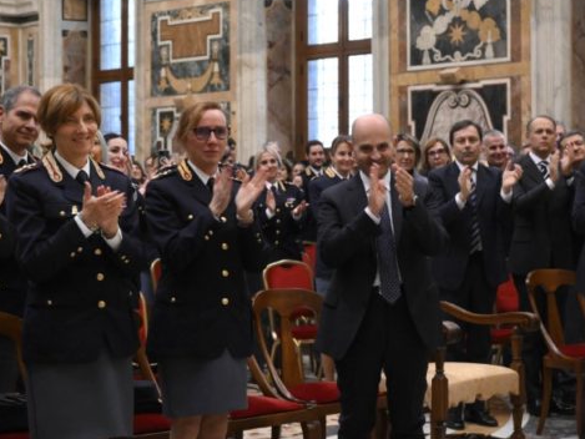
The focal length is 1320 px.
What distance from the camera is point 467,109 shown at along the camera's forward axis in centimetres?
1440

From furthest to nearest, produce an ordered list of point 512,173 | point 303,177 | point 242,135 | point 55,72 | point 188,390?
point 55,72 → point 242,135 → point 303,177 → point 512,173 → point 188,390

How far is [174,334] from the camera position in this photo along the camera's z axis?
541 centimetres

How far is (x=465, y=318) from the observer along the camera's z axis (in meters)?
8.26

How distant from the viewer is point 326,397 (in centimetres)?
665

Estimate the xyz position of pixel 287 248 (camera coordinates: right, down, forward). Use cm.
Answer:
(-4, 25, 1150)

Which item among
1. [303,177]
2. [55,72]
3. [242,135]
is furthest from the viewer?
[55,72]

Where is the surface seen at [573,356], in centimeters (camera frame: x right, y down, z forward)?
(173, 84, 811)

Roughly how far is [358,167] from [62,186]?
134 centimetres

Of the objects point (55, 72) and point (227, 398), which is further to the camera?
point (55, 72)

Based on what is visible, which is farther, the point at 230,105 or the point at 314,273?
the point at 230,105

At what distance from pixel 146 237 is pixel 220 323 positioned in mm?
479

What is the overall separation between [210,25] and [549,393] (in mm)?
10327

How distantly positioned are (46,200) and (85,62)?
16.1 m

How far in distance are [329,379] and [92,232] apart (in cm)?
279

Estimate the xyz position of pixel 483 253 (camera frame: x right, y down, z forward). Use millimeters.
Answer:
(1315, 237, 9073)

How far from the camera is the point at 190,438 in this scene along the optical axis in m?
5.54

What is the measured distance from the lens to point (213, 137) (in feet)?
18.2

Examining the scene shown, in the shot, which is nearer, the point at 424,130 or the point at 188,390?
the point at 188,390

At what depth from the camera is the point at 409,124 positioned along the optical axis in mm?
15062

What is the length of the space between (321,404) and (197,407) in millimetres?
1257

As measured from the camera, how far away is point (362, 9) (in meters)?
16.6

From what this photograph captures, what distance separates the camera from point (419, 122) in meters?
15.0
